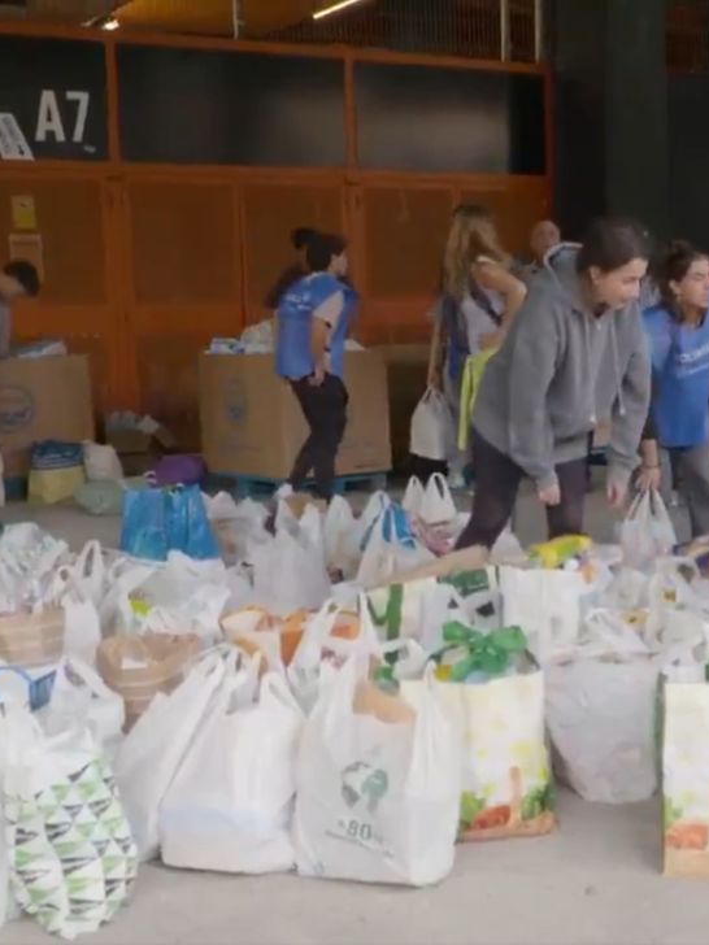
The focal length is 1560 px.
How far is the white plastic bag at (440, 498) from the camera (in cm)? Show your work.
Opposite edges: (437, 472), (437, 524)
True size ≈ 18.4 cm
Size in the image = 524 - 472 = 52 px
Depth = focal length · true size / size in the image = 1560 · 18.4 / 52 = 552.0 cm
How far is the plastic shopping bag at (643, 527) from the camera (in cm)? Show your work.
Opposite edges: (645, 489), (645, 565)
True size ≈ 24.3 cm
Size in the image = 565 - 489 = 76 px
Depth = focal length · true size / size in the image = 1560 · 24.3 / 76 = 498.8 cm
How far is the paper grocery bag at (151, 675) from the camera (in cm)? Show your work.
Opposite edges: (97, 650), (202, 650)
True size ≈ 23.4 cm
Size in the image = 202 - 97 = 105 px
Depth = focal length · true size / size in the image = 1560 · 23.4 / 105 = 347.7 cm
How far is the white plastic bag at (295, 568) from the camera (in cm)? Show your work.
Opposite edges: (284, 531), (284, 613)
True size ≈ 25.7 cm
Size in the image = 613 - 531 = 82 px
Depth = focal length · true size / size in the image = 1560 · 25.7 / 82 = 488.9 cm
